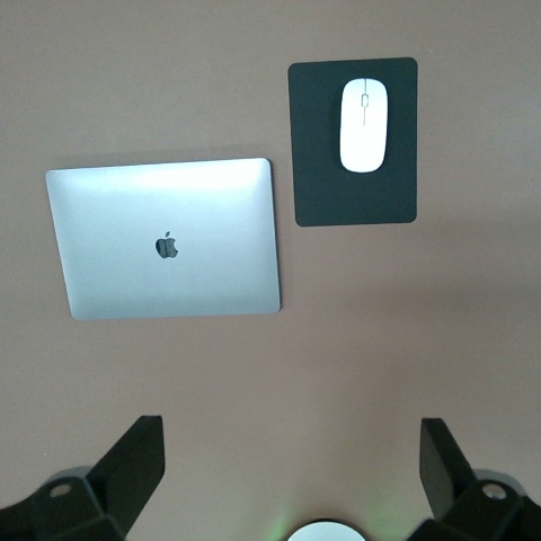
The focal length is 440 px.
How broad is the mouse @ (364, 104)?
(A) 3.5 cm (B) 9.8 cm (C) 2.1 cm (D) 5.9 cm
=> (D) 5.9 cm
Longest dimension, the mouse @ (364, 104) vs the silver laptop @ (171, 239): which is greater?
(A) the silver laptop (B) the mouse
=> (A) the silver laptop
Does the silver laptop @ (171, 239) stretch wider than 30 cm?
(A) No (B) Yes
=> (A) No
